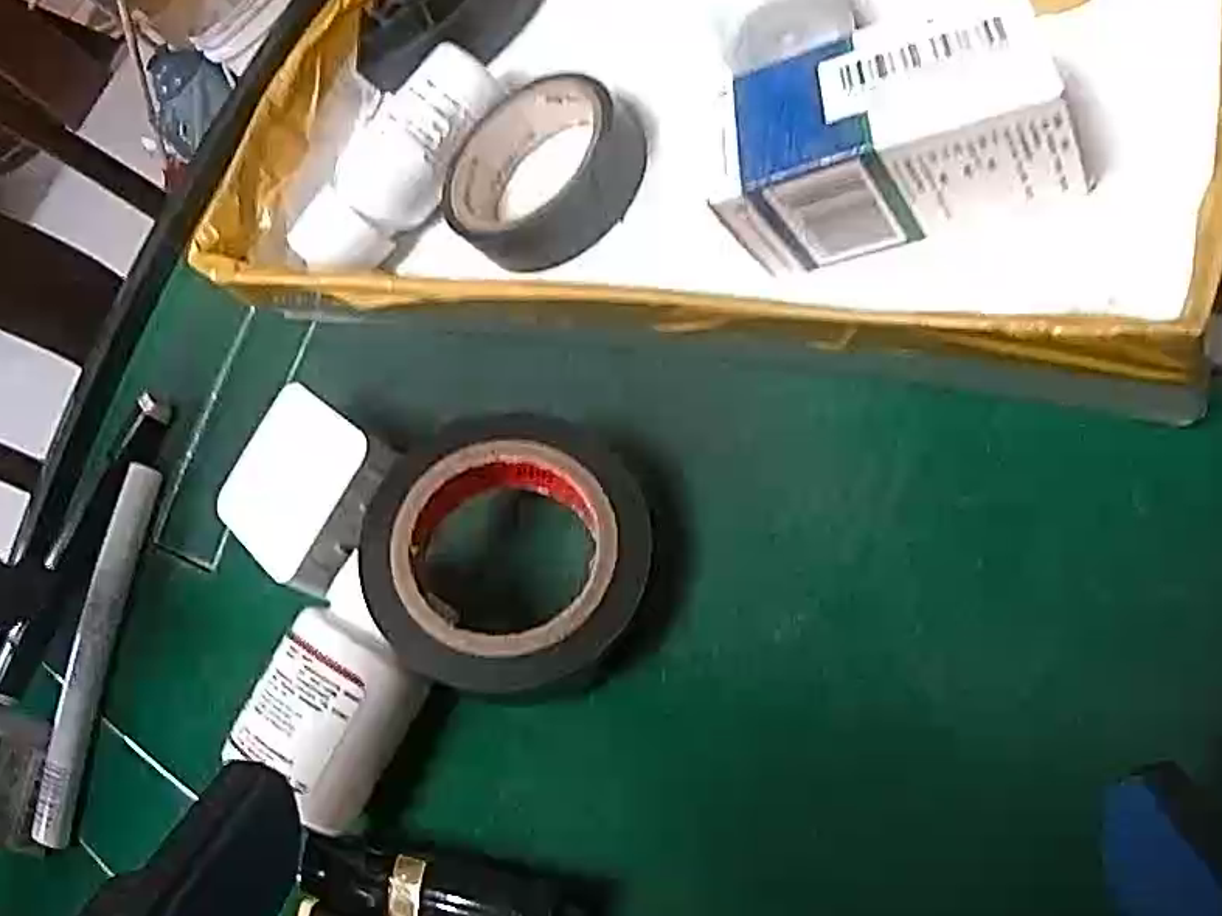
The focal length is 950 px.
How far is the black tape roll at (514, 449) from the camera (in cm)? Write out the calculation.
Real span: about 6.1 cm
Edge pixels: (357, 555), (651, 555)
Span in pixels = 651 - 357 = 294 px
Distance from the camera = focal length * real span / span in pixels = 950 * 6.1 / 294 = 19.7 cm
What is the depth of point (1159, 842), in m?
0.090
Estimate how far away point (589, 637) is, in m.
0.184
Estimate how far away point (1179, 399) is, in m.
0.156
